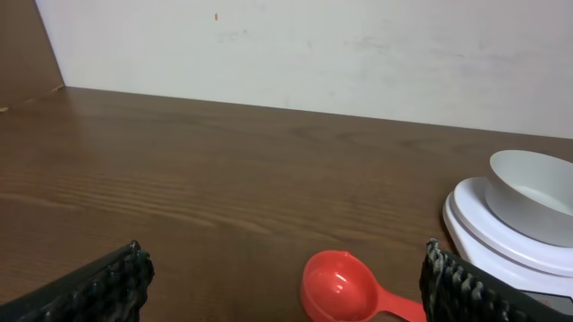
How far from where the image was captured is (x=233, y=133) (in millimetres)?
494

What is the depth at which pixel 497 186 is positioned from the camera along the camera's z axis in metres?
0.286

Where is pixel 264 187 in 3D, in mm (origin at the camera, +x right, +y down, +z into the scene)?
(-31, 33, 380)

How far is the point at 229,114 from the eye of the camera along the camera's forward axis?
55.9cm

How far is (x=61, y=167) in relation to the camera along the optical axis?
1.263 ft

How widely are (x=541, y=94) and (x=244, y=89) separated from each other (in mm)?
565

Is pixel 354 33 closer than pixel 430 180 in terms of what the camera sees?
No

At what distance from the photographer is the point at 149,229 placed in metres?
0.307

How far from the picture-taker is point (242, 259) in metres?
0.283

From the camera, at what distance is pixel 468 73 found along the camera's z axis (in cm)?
53.1

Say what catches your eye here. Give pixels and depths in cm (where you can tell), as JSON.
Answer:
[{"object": "scoop", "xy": [345, 288], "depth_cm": 25.4}, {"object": "bowl", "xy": [533, 194]}, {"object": "brown board", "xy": [21, 49], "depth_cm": 51.6}]

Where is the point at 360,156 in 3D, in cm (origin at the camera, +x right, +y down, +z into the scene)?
(11.4, -0.9, 46.3)

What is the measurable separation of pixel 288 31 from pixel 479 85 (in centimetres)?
36.9

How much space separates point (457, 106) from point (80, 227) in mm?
633

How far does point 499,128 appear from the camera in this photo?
22.97 inches

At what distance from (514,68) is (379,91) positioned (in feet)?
0.787

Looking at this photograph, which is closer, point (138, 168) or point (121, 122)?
point (138, 168)

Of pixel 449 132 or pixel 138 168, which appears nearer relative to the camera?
pixel 138 168
